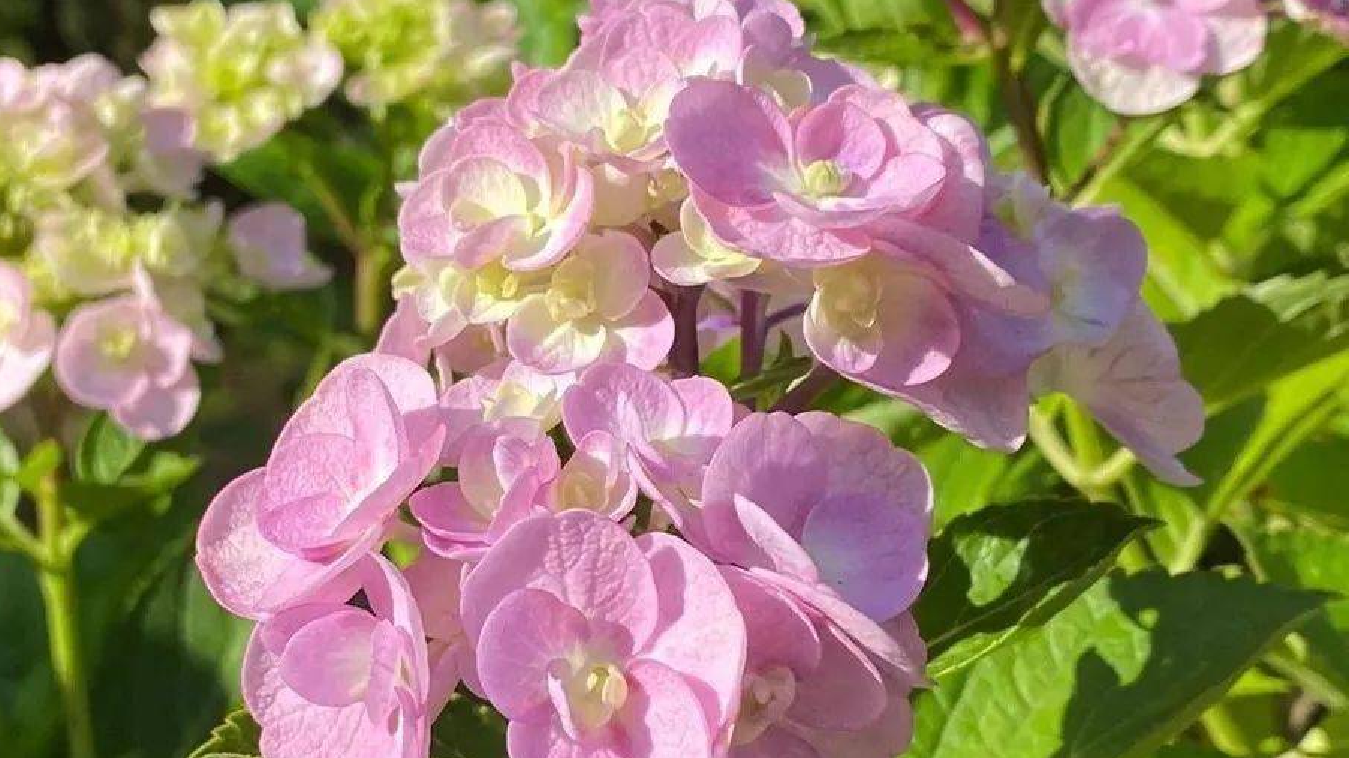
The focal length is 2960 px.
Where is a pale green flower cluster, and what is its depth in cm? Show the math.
Location: (415, 38)
Opposite edges: (310, 24), (514, 48)
Size in the image = √((514 − 310)² + (48 − 24)²) = 205 px
Actual size ≈ 5.7 cm
Depth = focal length × actual size ÷ size in the image = 2960 × 5.7 ÷ 205 = 82.3 cm
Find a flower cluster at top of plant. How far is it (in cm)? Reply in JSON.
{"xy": [640, 466], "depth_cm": 40.9}
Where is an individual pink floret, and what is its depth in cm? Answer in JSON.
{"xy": [607, 668], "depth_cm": 40.8}
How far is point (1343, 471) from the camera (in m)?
0.707
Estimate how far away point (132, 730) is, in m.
0.804
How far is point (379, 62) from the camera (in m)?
0.809
